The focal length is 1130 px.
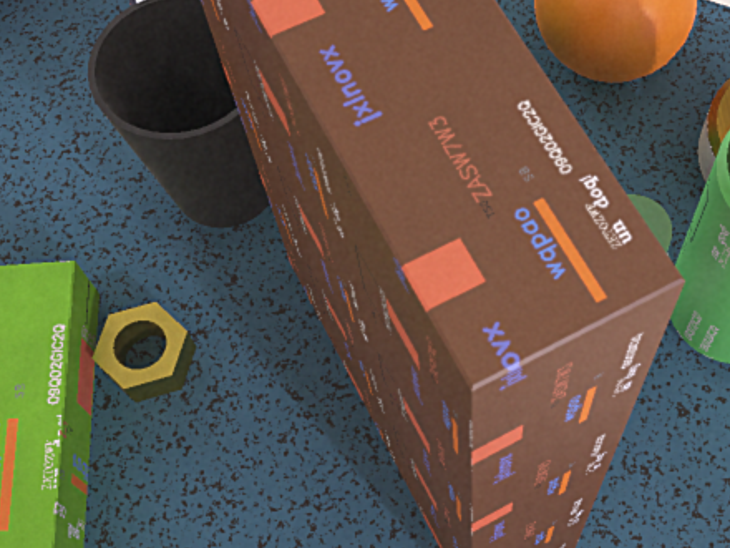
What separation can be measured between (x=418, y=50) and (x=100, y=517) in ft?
1.11

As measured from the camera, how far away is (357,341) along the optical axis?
0.42 meters

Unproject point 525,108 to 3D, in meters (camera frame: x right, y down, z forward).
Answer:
(0.036, -0.038, 0.256)

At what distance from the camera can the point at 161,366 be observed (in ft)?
1.76

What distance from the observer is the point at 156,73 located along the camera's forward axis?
0.55m

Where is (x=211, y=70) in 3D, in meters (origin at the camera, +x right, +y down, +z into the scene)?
(-0.073, -0.098, 0.562)

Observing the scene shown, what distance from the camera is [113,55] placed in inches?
20.59

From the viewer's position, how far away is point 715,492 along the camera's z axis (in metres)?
0.51

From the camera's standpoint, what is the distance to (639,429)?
525mm

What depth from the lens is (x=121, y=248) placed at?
0.59 metres

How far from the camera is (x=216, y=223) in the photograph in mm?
582

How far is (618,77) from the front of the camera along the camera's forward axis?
57.4cm

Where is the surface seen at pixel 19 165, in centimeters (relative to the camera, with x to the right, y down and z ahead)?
(-17.8, -5.6, 61.4)
